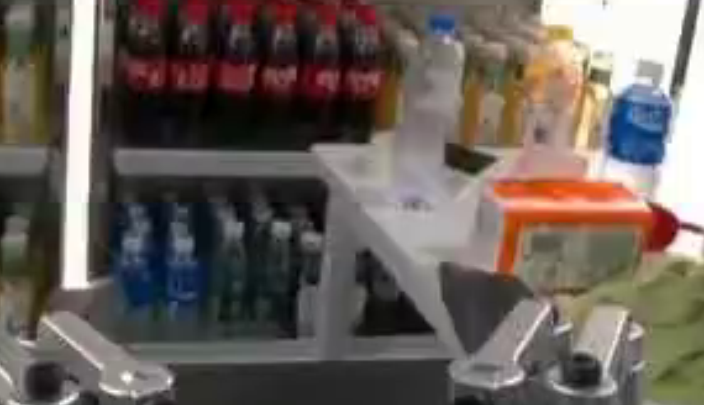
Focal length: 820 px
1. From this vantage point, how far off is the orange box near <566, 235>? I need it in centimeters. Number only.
77
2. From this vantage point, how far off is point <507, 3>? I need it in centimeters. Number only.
174
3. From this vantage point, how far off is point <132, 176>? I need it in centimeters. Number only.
144
